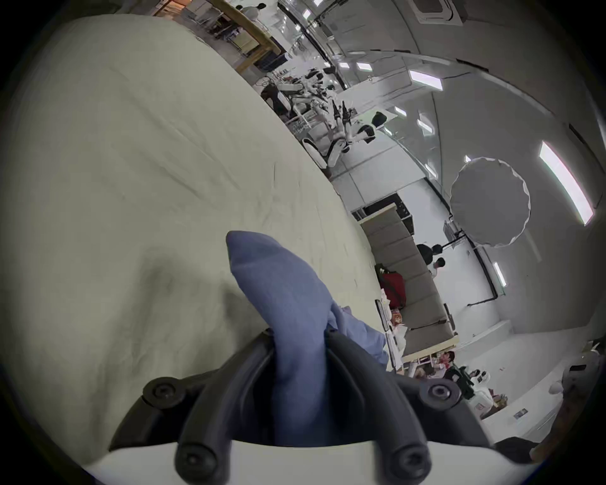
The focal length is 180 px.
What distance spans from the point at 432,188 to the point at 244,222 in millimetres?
8644

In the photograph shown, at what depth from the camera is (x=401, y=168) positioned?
9.095 ft

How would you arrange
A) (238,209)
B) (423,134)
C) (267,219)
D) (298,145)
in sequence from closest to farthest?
1. (238,209)
2. (267,219)
3. (298,145)
4. (423,134)

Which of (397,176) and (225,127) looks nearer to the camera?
(225,127)

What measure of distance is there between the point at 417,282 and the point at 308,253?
1046 mm

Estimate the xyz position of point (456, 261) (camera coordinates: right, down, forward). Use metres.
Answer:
(5.867, 0.719, 5.183)

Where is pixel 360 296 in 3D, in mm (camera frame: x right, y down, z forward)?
(190, 177, 562)

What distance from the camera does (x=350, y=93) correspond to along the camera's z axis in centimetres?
416.8

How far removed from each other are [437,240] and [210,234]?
7.52m

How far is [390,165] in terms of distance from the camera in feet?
9.59

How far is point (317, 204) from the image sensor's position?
58.3cm

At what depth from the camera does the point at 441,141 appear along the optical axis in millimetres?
5424

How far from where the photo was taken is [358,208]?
9.928 ft

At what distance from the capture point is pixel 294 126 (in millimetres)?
2954

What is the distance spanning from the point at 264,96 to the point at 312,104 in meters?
1.38

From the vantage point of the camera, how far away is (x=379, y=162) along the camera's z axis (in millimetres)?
3090

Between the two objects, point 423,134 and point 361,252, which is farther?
point 423,134

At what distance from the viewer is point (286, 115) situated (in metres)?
3.07

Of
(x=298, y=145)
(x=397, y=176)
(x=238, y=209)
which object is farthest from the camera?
(x=397, y=176)

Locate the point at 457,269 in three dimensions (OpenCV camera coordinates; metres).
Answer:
(5.828, 1.009, 5.086)

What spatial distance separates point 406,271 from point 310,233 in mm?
1020

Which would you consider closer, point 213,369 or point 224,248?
point 213,369

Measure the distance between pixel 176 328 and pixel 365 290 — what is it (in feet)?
2.21
